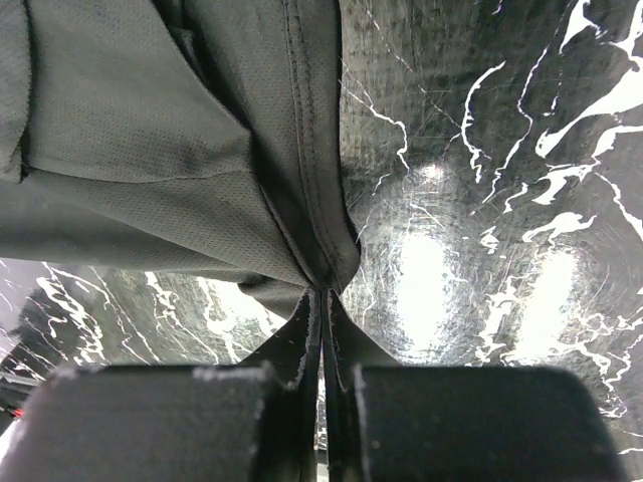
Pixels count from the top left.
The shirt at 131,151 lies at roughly 6.4 inches from the camera.
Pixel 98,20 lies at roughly 4.9 inches from the camera.
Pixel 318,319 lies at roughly 4.3 inches from the camera.
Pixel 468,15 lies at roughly 4.1 inches from the camera.
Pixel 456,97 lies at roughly 4.7 inches from the camera.
